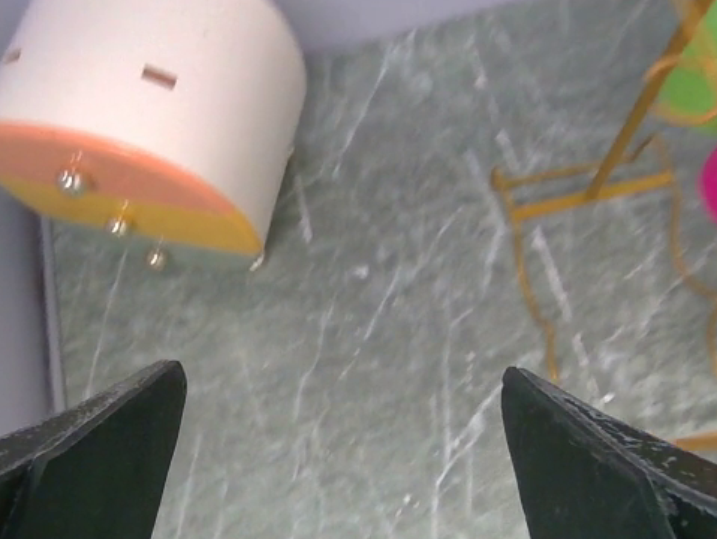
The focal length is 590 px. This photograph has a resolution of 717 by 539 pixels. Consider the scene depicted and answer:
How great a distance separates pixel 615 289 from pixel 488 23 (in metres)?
0.333

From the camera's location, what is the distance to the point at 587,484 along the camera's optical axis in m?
0.095

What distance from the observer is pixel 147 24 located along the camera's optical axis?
40.8 cm

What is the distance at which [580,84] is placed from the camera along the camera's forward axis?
2.107ft

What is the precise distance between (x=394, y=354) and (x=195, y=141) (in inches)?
10.90

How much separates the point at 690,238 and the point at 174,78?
0.492 meters

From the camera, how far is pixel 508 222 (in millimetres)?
600

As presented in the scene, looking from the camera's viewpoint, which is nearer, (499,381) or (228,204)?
(228,204)

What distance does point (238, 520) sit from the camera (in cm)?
52.9

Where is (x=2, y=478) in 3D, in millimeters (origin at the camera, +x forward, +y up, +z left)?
(74, -27, 47)

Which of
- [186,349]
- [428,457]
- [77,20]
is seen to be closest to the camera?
[77,20]

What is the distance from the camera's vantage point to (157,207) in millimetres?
451

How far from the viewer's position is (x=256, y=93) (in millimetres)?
453

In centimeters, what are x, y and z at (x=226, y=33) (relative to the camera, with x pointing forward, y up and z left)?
(43.2, 17.2, 9.6)

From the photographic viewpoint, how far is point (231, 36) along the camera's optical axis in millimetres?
434

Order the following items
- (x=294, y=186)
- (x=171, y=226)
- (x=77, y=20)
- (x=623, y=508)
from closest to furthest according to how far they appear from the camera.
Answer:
(x=623, y=508)
(x=77, y=20)
(x=171, y=226)
(x=294, y=186)

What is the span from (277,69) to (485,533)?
43.3cm

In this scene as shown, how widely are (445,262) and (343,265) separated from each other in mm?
103

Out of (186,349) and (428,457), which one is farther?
(186,349)

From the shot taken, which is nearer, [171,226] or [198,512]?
[171,226]

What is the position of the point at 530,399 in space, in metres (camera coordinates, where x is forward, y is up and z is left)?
(0.124, -0.028, -0.037)

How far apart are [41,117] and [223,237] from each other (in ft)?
0.519

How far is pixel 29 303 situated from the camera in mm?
625
